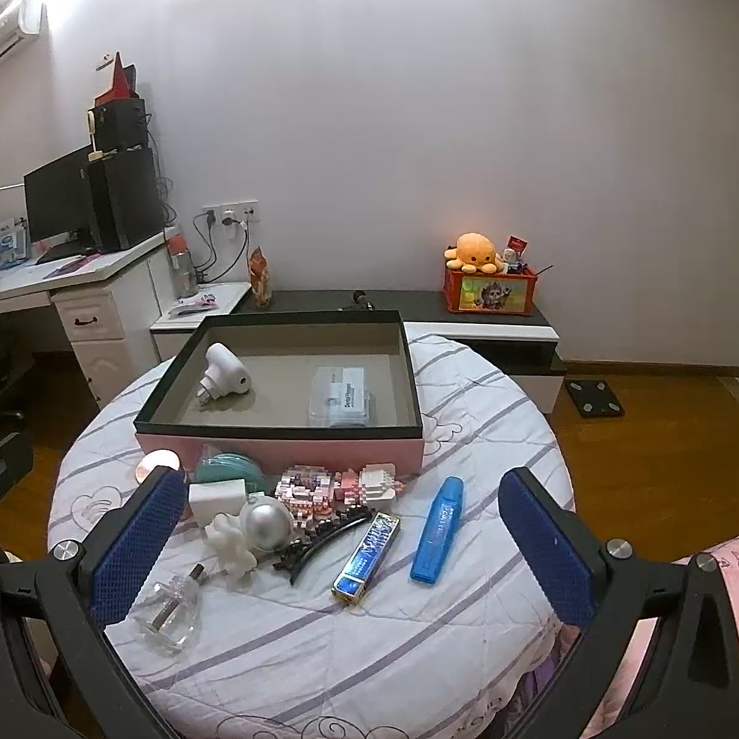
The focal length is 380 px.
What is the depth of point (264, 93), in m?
1.120
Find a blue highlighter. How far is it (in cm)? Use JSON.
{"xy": [445, 509], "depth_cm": 28.7}
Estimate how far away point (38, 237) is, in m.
1.316
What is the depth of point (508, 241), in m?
1.344
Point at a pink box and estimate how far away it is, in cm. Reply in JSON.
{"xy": [283, 349], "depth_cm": 53.2}
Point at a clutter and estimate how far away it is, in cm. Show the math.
Position in the image: (225, 376)
Edge pixels: (213, 343), (226, 395)
Span in the image = √((226 - 213)² + (395 - 343)²) = 54 px
True span ≈ 6.4 cm
Depth = focal length × true span / span in the image = 380 × 6.4 / 54 = 45.0 cm
